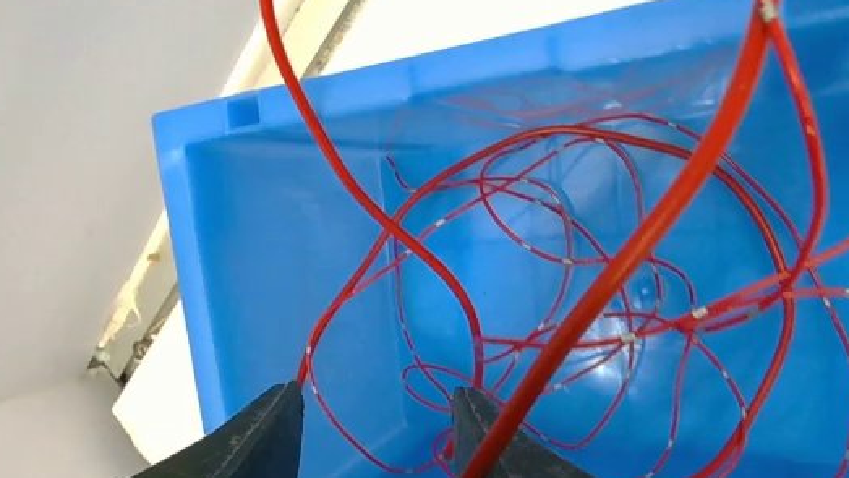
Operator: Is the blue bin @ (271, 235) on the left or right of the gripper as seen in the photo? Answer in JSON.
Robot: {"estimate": "left"}
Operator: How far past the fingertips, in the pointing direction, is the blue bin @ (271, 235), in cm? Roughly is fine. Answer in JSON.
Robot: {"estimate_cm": 8}
